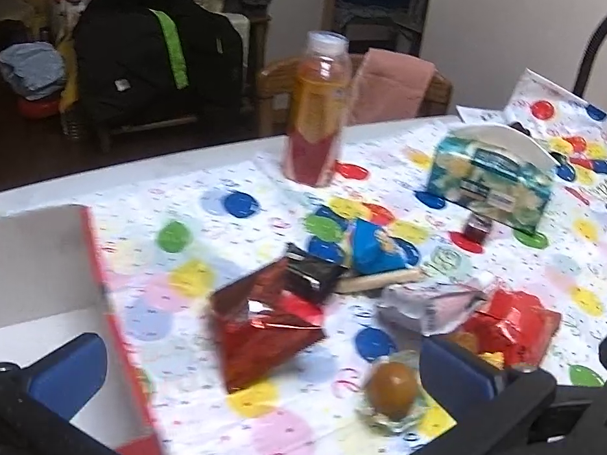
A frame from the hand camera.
> Which one, the shiny red packet near (x=261, y=336) or the wrapped brown egg near (x=393, y=387), is not the leftmost of the two?
the wrapped brown egg
> Would the wrapped brown egg near (x=393, y=387) need a longer hook than the juice bottle near (x=319, y=109) to pull it in to the camera?
no
> If the photo is rotated 180 degrees, on which side of the shiny red packet near (x=261, y=336) does the wrapped brown egg near (x=393, y=387) appear, left or right?
left
> Treated as a south-up map, would the wrapped brown egg near (x=393, y=387) lie to the north of the juice bottle near (x=319, y=109)?
yes
